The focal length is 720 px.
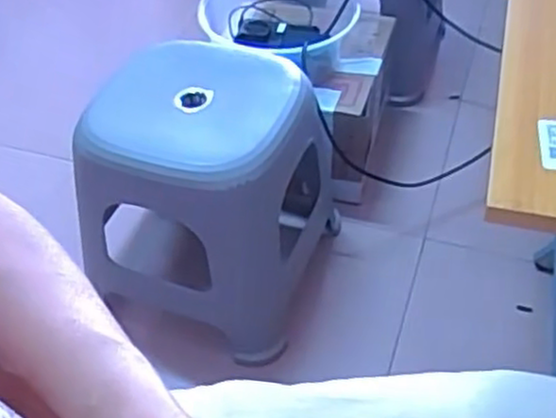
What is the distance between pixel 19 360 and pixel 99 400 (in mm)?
50

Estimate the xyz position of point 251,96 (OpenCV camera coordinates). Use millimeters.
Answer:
(-34, -138, 880)

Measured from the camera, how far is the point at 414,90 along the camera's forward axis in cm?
132.7

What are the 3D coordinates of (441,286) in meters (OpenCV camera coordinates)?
(0.237, 0.113, 1.085)

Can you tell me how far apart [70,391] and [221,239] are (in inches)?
21.44

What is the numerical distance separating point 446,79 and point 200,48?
0.554m

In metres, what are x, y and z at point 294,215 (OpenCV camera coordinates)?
(0.022, 0.009, 1.137)

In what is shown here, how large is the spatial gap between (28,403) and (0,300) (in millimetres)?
49

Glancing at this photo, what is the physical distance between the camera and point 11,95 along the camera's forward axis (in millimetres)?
2087

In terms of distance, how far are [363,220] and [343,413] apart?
74.3cm

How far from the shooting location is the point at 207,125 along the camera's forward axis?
84.3cm

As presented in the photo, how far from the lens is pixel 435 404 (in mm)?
403

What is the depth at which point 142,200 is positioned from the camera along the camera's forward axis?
825mm

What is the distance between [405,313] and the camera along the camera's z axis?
1.083 meters

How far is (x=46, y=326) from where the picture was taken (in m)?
0.312

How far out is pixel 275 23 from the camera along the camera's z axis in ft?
3.712

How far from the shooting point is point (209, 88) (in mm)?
899
